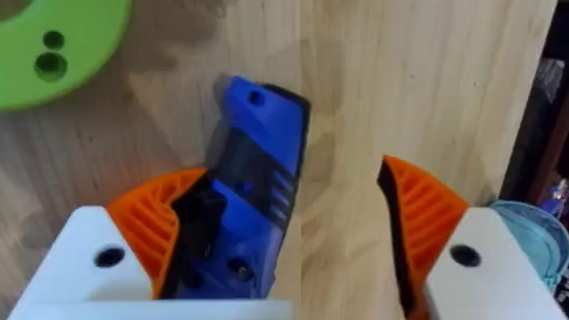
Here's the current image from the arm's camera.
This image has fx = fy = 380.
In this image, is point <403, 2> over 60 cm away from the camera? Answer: No
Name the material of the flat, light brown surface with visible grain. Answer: Wood
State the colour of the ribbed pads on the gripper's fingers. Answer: Orange
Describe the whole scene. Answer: A two-fingered gripper with ribbed pads reaches over a light wooden surface, with a blue and black handheld object lying near its left finger. A rounded green item with two holes is in the upper left corner. Past the right edge of the surface there is a dark, cluttered area with a light blue, round container.
